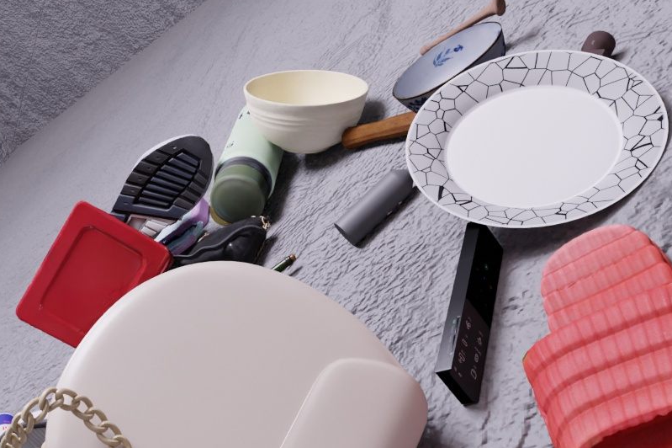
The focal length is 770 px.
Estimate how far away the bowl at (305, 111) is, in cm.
95.2
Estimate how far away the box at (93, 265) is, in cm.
90.0
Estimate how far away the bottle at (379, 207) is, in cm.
73.9
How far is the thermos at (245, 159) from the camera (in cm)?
99.0
